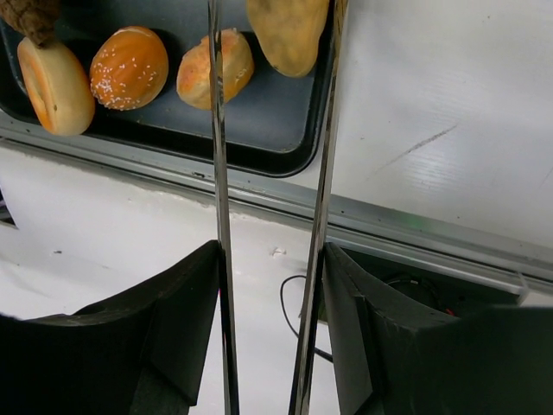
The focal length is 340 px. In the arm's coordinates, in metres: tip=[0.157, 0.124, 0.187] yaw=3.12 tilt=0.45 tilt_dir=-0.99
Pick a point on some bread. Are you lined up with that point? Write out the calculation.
Bread: pixel (54, 77)
Going straight down, the gripper lands at: (329, 138)
Gap right in the picture ~ -0.210 m
Gap up in the picture ~ 0.049 m
Picture right, in the arm's axes = (cos(yaw), sin(yaw)) = (cos(3.12), sin(3.12)) = (-1.000, 0.022)
Picture up, in the arm's axes = (-sin(yaw), cos(yaw)) = (-0.022, -1.000)
Move = gap right * picture right + gap up * picture up = -0.210 * (-1.000, 0.022) + 0.049 * (-0.022, -1.000) = (0.209, -0.054) m
Target = tip + move = (0.157, 0.124) + (0.209, -0.054) = (0.366, 0.070) m
Length of the move = sqrt(0.209**2 + (-0.054)**2) = 0.216 m
Lined up (within 0.02 m)? 0.216 >= 0.02, so no
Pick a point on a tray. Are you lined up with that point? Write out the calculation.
Tray: pixel (273, 120)
Going straight down, the gripper lands at: (329, 138)
Gap right in the picture ~ -0.052 m
Gap up in the picture ~ 0.008 m
Picture right, in the arm's axes = (cos(yaw), sin(yaw)) = (cos(3.12), sin(3.12)) = (-1.000, 0.022)
Picture up, in the arm's axes = (-sin(yaw), cos(yaw)) = (-0.022, -1.000)
Move = gap right * picture right + gap up * picture up = -0.052 * (-1.000, 0.022) + 0.008 * (-0.022, -1.000) = (0.052, -0.009) m
Target = tip + move = (0.157, 0.124) + (0.052, -0.009) = (0.209, 0.115) m
Length of the move = sqrt(0.052**2 + (-0.009)**2) = 0.053 m
Lined up (within 0.02 m)? 0.053 >= 0.02, so no
